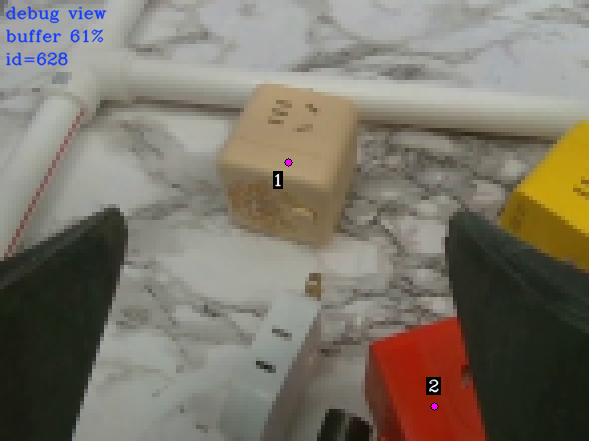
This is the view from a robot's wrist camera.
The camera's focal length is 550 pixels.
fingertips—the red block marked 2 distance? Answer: It's 0.087 m.
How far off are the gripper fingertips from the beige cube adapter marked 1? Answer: The fingertips are 0.105 m from the beige cube adapter marked 1.
